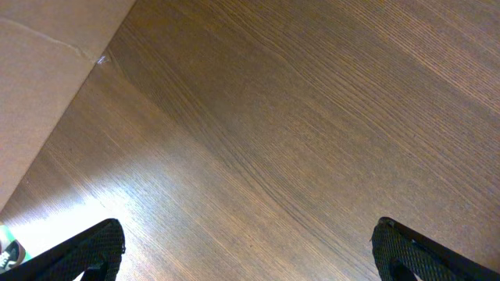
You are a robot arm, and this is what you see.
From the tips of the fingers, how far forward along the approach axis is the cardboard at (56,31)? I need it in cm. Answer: 32.2 cm
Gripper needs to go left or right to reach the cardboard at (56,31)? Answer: left
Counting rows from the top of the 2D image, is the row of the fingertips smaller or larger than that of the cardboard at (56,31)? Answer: larger
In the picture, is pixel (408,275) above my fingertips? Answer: no
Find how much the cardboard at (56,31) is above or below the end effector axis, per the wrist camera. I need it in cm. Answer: up 5.5 cm
